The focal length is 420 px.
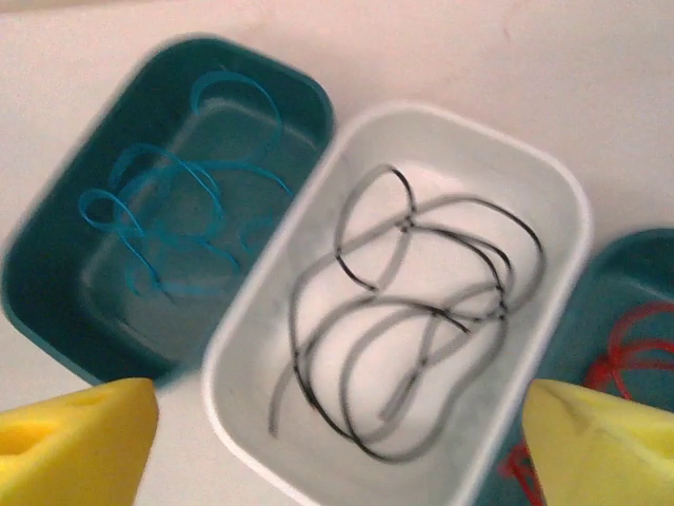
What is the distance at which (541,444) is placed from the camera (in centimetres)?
8.8

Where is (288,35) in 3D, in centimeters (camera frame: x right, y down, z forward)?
(-4.3, -19.9, 37.7)

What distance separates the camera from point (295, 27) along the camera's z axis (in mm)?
378

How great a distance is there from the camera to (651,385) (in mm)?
265

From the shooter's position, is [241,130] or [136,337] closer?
[136,337]

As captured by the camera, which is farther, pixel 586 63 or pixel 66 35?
pixel 66 35

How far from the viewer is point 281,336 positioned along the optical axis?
301 millimetres

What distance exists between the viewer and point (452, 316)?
291 mm

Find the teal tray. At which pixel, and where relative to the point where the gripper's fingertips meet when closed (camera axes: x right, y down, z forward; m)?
(42, 286), offset (-0.214, -0.009, 0.204)

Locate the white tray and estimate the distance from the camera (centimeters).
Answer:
[558,201], 25.7 centimeters

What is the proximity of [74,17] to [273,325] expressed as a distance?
38.4cm

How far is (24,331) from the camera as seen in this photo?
26.2 cm

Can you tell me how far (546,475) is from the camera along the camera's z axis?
86mm

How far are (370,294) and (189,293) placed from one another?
140mm

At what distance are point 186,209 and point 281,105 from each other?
0.375ft

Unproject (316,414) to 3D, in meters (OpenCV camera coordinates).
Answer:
(-0.013, 0.112, 0.287)

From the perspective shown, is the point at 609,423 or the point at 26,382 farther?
the point at 26,382

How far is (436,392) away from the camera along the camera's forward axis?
0.28m

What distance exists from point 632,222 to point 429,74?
0.636 feet
